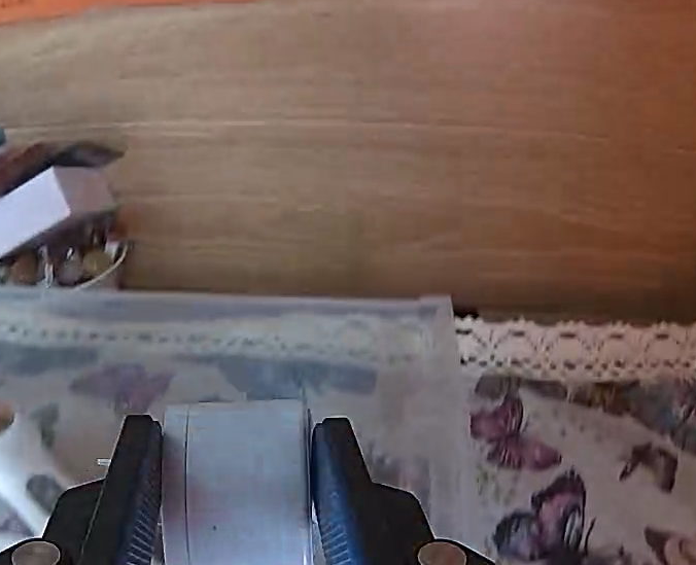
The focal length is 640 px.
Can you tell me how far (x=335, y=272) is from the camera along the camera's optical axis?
0.443m

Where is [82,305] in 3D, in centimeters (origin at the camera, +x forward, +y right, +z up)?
(35.1, -15.5, -1.3)

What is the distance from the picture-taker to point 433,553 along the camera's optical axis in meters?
0.079

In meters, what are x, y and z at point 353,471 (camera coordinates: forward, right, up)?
(0.098, 0.001, -0.030)

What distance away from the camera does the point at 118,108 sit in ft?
1.306

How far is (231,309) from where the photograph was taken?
0.373m

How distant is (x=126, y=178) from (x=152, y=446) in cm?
35.6

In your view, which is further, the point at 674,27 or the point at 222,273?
the point at 222,273

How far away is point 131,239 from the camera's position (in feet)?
1.455

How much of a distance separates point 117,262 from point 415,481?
0.236 meters

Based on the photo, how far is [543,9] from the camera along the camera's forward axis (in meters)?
0.346

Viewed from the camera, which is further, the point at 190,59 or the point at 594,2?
the point at 190,59

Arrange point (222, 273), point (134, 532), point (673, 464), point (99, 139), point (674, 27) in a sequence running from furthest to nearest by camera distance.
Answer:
point (222, 273)
point (99, 139)
point (674, 27)
point (673, 464)
point (134, 532)

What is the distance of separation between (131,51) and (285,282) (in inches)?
7.55

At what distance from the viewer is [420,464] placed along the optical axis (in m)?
0.301

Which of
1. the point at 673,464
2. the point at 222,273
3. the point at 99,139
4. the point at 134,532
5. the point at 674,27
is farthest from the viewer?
the point at 222,273

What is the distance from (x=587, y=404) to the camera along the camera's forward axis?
337 mm

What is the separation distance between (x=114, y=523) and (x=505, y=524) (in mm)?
227

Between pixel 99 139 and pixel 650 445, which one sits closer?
pixel 650 445

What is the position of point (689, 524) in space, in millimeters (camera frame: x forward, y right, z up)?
(258, 168, -112)

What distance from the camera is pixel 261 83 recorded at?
1.264 feet

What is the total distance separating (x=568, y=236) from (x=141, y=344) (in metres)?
0.288

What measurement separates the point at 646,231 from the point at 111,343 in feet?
1.187
